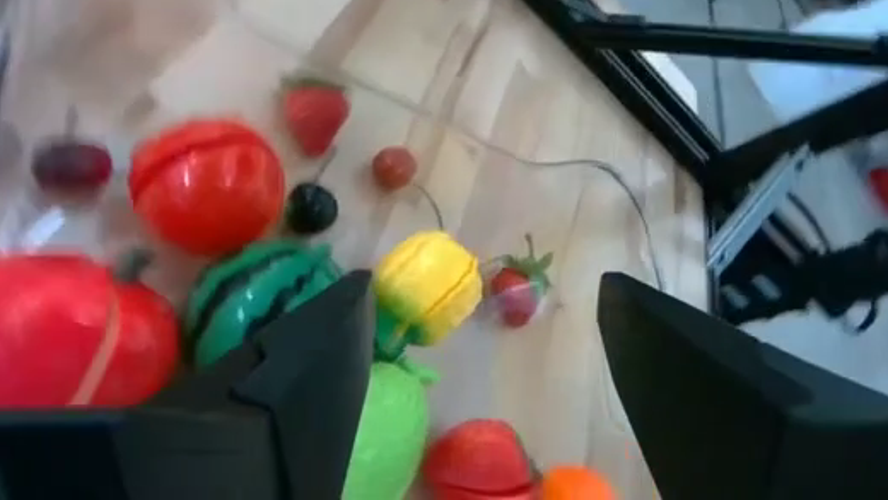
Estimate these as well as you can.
- What is the current distance between the fingertips and the striped watermelon? Answer in a sentence.
- The striped watermelon sits 10.1 centimeters from the gripper's fingertips.
- The gripper tips — how far from the red fruit? Answer in a sentence.
- The red fruit is located 12.1 centimeters from the end effector's fingertips.
